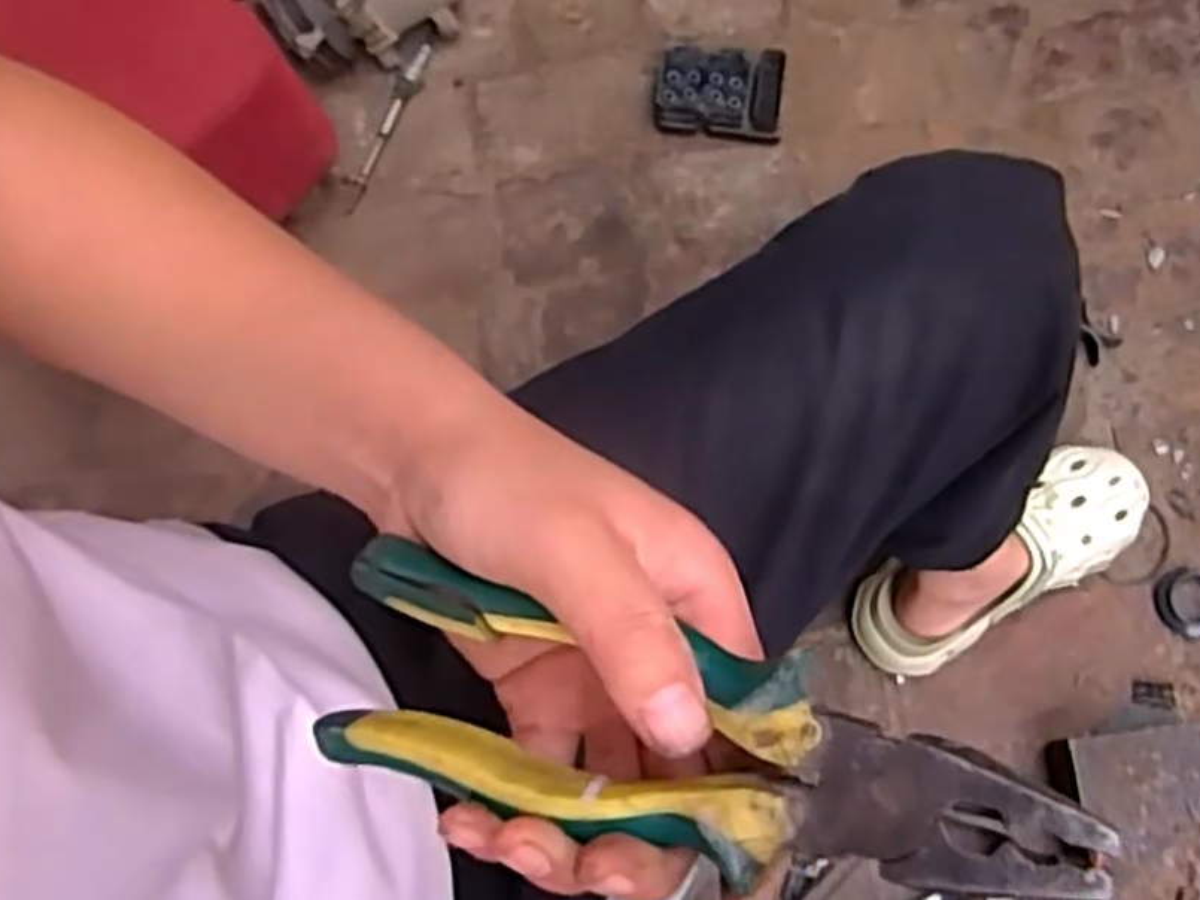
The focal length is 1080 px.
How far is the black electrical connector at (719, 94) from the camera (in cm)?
101.6
